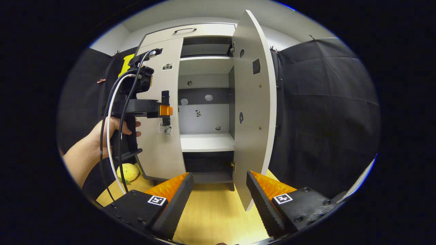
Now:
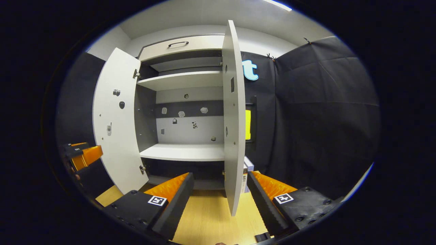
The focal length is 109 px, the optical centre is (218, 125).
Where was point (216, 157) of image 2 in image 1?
[225, 147]
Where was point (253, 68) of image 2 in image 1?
hidden
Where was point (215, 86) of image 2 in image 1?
[221, 73]
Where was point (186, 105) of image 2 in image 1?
[189, 93]
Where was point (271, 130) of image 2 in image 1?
hidden
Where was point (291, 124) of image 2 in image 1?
[295, 115]
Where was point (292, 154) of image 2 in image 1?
[294, 146]
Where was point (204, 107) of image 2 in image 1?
[209, 95]
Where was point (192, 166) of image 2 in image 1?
[198, 157]
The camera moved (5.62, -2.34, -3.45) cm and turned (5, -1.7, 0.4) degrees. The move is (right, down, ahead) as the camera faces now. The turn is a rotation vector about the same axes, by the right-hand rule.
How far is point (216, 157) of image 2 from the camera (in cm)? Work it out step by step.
Same point in image 1: (225, 147)
Lens distortion: too large to triangulate
Depth by eye ≈ 49.8 cm
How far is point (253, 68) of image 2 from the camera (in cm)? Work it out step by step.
Same point in image 1: hidden, so can't triangulate
Depth by eye ≈ 90.9 cm
